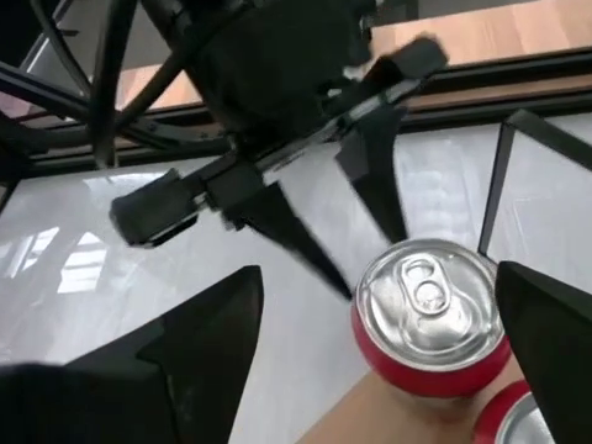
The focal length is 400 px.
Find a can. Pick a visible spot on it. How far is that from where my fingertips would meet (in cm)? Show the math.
Where the fingertips would meet: at (379, 290), depth ≈ 10.9 cm
Can: at (428, 327), depth ≈ 14.4 cm
Ahead = object depth − fingertip depth = 14.4 − 10.9 = 3.5 cm
Right of the fingertips ≈ 2.1 cm
Down from the fingertips ≈ 1.9 cm
Straight-line distance = √(ahead² + right² + down²) = √(3.5² + 2.1² + 1.9²) = 4.5 cm
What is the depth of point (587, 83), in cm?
39.2
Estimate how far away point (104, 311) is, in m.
0.378
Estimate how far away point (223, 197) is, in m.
0.173
